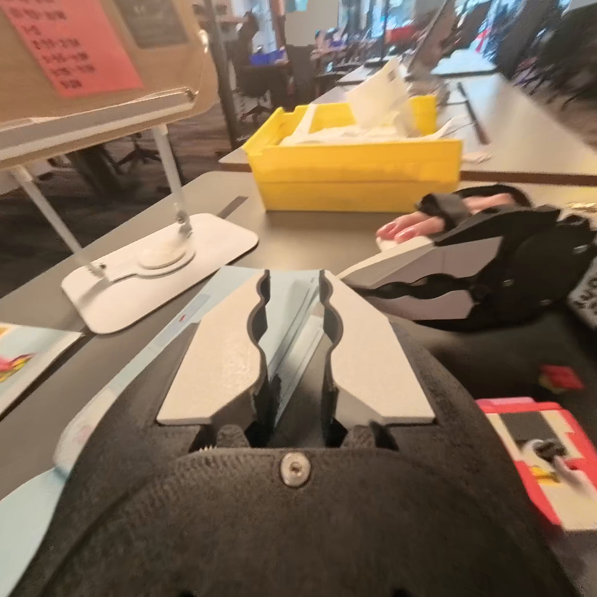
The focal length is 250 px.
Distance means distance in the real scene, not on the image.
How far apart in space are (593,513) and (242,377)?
0.112 meters

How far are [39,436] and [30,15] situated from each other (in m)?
0.320

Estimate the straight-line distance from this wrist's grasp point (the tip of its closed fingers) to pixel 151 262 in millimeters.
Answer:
258

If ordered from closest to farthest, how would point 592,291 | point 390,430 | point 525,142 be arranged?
point 390,430
point 592,291
point 525,142

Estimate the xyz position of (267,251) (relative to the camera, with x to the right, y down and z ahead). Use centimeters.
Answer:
(-4.2, -6.5, 34.3)

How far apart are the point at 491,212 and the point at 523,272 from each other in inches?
1.83

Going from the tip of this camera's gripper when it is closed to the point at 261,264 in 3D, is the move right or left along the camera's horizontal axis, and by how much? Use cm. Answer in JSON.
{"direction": "left", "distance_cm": 4.8}

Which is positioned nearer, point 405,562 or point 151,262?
point 405,562

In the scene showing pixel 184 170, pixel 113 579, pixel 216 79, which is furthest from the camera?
pixel 184 170

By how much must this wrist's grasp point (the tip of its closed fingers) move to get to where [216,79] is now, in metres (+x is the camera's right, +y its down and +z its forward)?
(-0.104, -0.262, 0.164)

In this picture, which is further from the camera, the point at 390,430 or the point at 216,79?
the point at 216,79

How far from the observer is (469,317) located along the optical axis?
181mm

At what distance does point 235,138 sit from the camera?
76.8 cm

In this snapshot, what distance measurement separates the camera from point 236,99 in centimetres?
377.3

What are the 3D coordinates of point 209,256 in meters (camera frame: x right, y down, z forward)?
(-0.120, -0.057, 0.339)

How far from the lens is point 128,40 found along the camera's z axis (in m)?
0.241

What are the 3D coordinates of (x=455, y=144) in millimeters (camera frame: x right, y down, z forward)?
(187, -183, 297)

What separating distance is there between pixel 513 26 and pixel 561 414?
2.446 m

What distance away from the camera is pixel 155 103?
0.805 ft

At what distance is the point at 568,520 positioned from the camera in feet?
0.244

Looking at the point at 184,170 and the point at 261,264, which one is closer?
the point at 261,264

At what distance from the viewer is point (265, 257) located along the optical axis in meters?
0.332

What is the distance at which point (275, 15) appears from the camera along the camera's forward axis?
4.195 m

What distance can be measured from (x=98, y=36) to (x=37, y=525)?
37.9 centimetres

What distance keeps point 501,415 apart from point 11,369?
1.215 ft

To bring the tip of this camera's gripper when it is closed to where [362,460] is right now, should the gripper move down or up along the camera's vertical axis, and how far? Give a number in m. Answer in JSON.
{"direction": "down", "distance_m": 0.048}

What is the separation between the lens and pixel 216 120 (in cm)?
402.9
